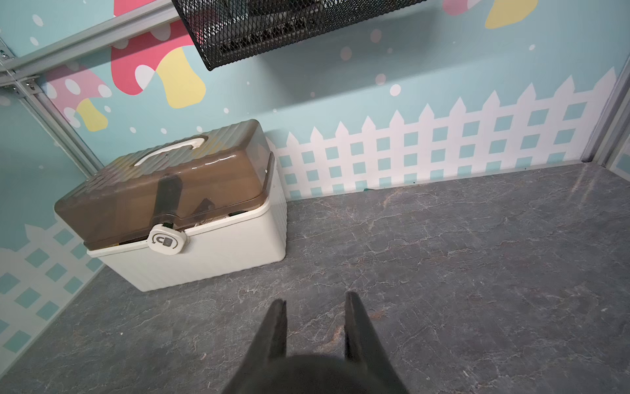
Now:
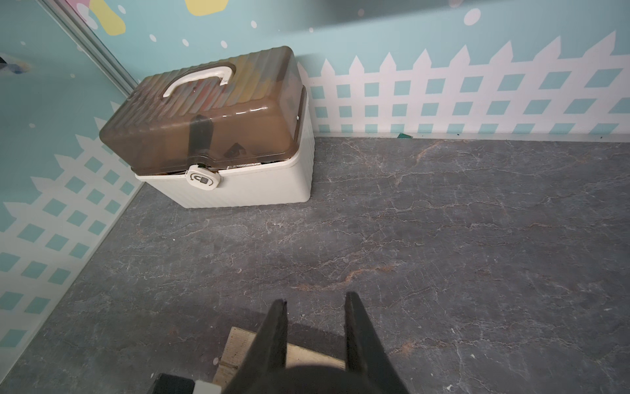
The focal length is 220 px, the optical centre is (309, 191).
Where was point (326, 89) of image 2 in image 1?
[293, 157]
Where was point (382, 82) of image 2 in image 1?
[339, 146]
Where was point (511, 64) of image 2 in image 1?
[435, 120]
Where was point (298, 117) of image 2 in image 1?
[267, 171]
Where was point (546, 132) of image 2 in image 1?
[483, 171]
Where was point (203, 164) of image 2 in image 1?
[168, 224]
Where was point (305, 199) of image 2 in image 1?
[280, 257]
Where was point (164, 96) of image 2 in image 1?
[135, 165]
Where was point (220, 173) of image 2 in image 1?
[187, 232]
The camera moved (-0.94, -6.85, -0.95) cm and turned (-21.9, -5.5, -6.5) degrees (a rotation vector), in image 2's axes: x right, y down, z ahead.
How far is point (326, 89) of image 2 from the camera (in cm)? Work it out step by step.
Match in image 1: (293, 157)
Lens distortion: small, but non-square pixels can throw off triangulation
Estimated depth ≈ 50.2 cm
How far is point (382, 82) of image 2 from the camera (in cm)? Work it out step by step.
Match in image 1: (339, 146)
Lens distortion: small, but non-square pixels can throw off triangulation
Estimated depth ≈ 45.6 cm
